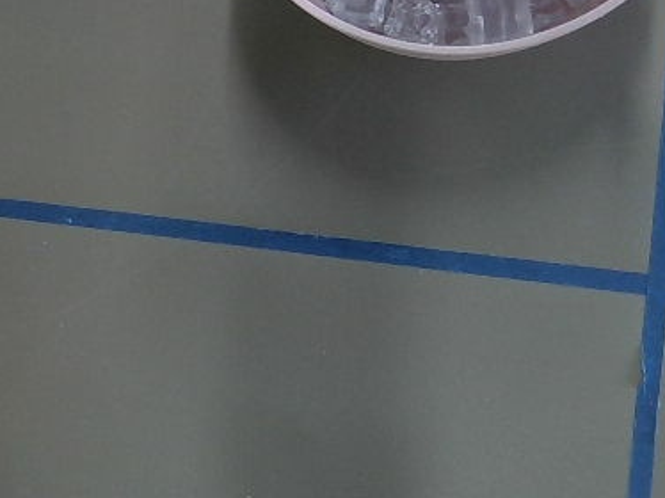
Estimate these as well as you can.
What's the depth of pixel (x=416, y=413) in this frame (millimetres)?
400 millimetres.
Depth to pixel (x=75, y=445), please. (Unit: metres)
0.417 metres.
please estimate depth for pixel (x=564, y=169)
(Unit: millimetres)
394 millimetres.
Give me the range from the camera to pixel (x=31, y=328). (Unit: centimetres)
42.1 centimetres.
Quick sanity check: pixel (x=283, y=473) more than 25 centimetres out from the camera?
Yes.
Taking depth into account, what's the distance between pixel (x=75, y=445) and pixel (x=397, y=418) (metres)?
0.161 metres.
